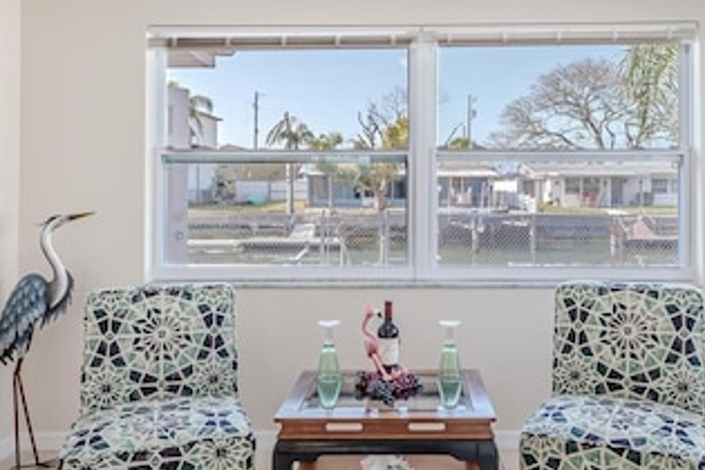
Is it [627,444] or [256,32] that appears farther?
[256,32]

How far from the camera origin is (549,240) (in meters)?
3.62

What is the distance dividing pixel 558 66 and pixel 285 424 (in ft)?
7.59

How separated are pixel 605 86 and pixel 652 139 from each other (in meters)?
0.37

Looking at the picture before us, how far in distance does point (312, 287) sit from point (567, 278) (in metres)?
1.30

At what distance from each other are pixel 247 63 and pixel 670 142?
221 centimetres

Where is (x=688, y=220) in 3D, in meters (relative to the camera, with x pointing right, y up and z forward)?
(1.72, 0.07, 3.53)

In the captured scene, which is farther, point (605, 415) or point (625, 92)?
point (625, 92)

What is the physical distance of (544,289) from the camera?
351cm

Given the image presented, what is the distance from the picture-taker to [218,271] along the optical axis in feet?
12.4

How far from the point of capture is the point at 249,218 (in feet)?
12.4

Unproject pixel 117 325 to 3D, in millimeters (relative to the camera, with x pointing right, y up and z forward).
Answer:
(-892, -351, 2826)

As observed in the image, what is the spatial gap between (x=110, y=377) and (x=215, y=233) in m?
1.17

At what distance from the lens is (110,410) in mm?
2698

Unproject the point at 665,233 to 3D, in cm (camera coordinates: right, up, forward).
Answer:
(162, 1, 356)

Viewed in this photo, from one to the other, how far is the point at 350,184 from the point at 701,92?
1.81 metres

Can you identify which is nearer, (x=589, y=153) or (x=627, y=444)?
(x=627, y=444)

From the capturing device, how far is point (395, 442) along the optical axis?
2.33 metres

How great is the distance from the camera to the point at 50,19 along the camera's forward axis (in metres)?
3.70

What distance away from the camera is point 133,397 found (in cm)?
281

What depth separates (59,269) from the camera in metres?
3.39
